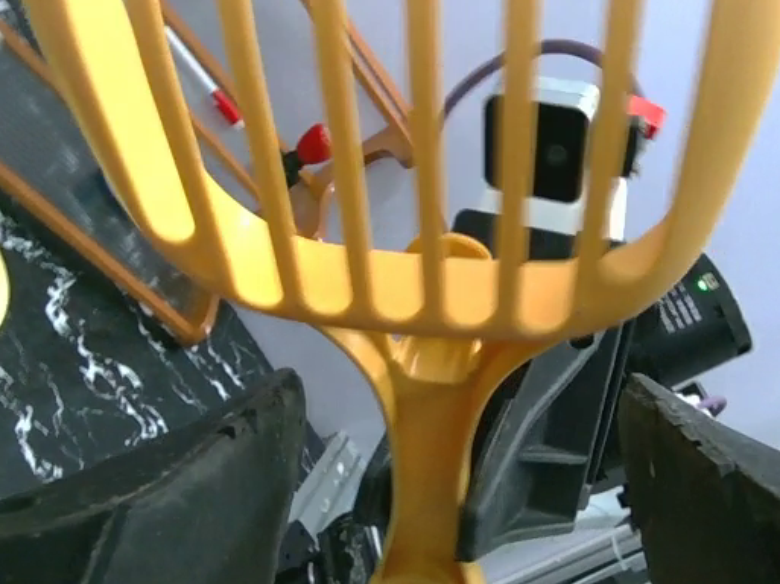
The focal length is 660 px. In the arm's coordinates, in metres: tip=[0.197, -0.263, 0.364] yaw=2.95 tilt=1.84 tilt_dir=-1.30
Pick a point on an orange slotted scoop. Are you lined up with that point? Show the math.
Orange slotted scoop: pixel (478, 309)
Going straight down, the gripper lands: left of the picture
Offset right in the picture ~ -0.021 m, ignoring height (the point only appears right of the landing spot because of the viewpoint)
Offset up in the picture ~ -0.027 m
Picture right, in the arm's axes = (cos(yaw), sin(yaw)) = (cos(2.95), sin(2.95)) = (-0.982, 0.190)
Picture up, in the arm's axes = (-sin(yaw), cos(yaw)) = (-0.190, -0.982)
Move = offset right * picture right + offset up * picture up = -0.021 * (-0.982, 0.190) + (-0.027) * (-0.190, -0.982) = (0.026, 0.023) m
Goal = tip + move = (0.197, -0.263) + (0.026, 0.023) = (0.223, -0.240) m
Length of the move = sqrt(0.026**2 + 0.023**2) = 0.035 m
Lined up (within 0.02 m)? 0.035 >= 0.02, so no
